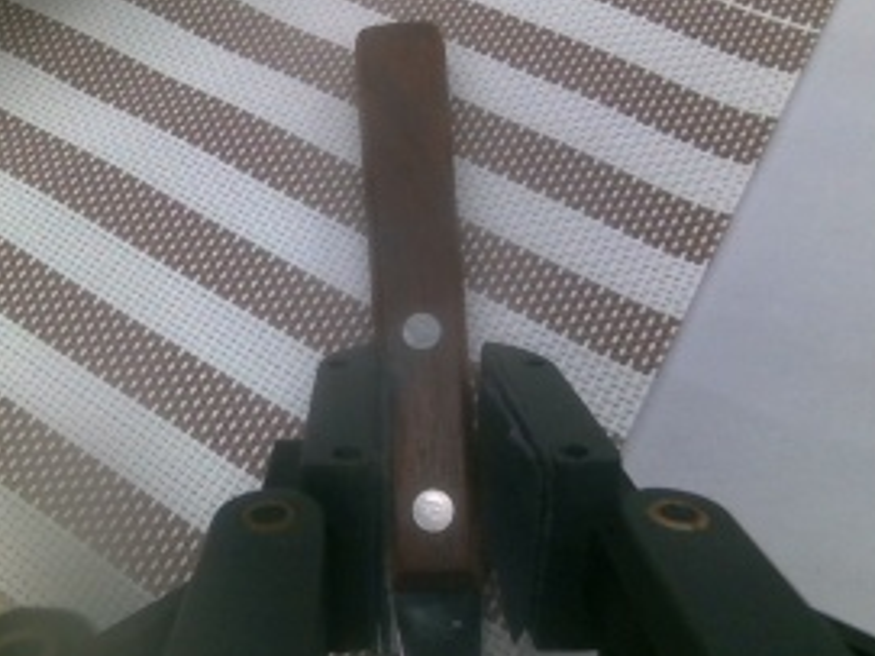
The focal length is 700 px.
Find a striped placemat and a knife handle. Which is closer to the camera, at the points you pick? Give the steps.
Striped placemat: at (27, 256), depth ≈ 12.7 cm
Knife handle: at (398, 53), depth ≈ 10.3 cm
Compare the depths: 10.3 < 12.7
Closer to the camera: knife handle
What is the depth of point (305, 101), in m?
0.13
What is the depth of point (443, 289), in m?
0.09
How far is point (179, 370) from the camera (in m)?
0.12
